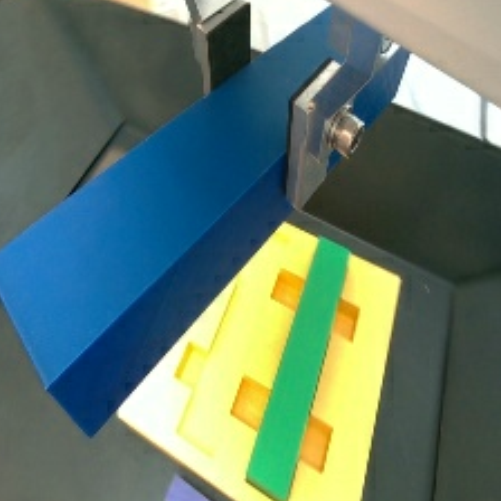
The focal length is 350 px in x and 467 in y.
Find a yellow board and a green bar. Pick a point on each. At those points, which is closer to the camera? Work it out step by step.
Yellow board: at (204, 405), depth ≈ 35.1 cm
Green bar: at (276, 457), depth ≈ 29.7 cm
Depths: 29.7 < 35.1
Closer to the camera: green bar
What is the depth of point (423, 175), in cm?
40.5
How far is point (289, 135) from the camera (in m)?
0.13
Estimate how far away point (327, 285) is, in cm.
36.7
